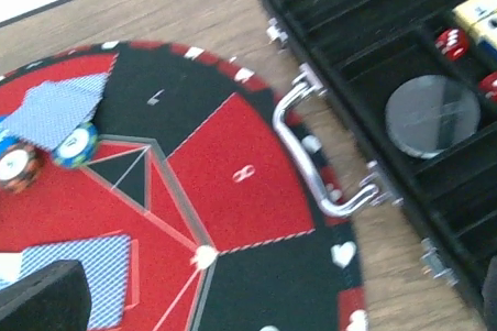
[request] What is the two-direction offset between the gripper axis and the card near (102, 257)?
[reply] 129 mm to the left; 140 mm down
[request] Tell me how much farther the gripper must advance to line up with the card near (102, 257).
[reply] 165 mm
